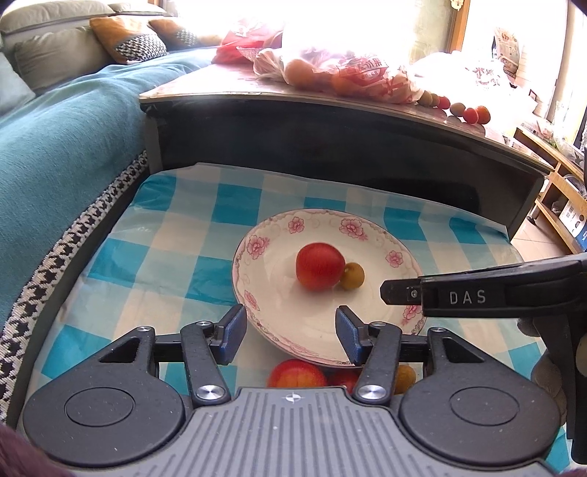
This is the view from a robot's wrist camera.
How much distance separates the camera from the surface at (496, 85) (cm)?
41.6 cm
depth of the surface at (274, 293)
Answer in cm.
25.2 cm
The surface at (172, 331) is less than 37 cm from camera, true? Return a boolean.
True
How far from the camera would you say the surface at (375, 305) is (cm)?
25.6 cm
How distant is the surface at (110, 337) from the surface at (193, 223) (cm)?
16.7 cm
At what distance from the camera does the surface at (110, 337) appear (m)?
0.193 m
